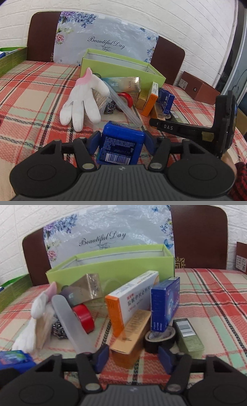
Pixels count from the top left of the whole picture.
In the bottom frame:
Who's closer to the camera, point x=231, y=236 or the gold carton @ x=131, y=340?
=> gold carton @ x=131, y=340
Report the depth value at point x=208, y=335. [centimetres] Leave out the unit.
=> 17.3
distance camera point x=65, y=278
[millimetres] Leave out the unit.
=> 280
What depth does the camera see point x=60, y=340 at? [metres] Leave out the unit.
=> 0.214
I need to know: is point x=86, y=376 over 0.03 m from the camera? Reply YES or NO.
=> YES
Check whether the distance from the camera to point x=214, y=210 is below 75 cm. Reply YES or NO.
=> YES
